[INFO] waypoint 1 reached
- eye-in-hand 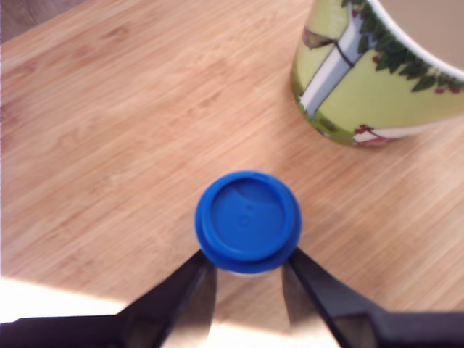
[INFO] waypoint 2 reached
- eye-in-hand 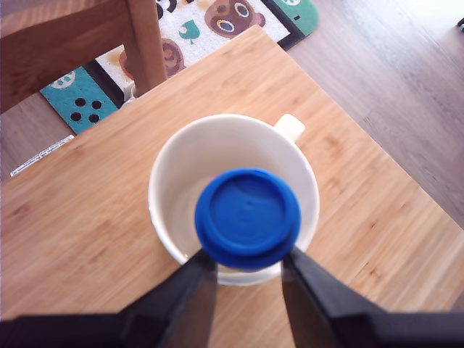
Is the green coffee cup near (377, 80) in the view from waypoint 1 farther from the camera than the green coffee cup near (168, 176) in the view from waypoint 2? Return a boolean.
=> False
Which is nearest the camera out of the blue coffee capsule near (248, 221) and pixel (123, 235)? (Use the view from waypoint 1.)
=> blue coffee capsule near (248, 221)
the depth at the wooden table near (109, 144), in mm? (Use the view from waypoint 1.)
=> 151
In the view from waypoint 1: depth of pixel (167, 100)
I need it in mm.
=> 158
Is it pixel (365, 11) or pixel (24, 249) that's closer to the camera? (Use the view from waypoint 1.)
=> pixel (365, 11)
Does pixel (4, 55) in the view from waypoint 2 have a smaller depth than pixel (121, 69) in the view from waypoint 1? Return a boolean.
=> False
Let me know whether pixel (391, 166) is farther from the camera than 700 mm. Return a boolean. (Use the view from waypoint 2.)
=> False
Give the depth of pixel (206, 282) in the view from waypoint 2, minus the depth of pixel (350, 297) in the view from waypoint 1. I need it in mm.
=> 23
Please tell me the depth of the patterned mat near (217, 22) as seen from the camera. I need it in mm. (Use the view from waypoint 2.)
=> 1056
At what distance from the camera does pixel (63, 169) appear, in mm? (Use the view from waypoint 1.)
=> 146
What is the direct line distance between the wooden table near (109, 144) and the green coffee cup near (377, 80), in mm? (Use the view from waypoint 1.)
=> 114
